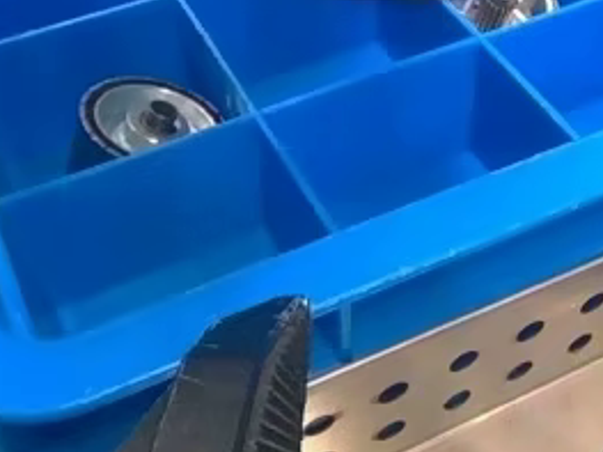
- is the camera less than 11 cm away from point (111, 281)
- no
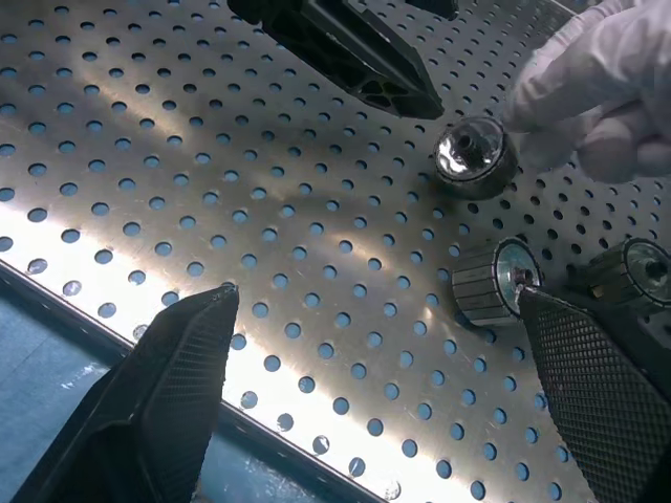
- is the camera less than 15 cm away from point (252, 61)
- no
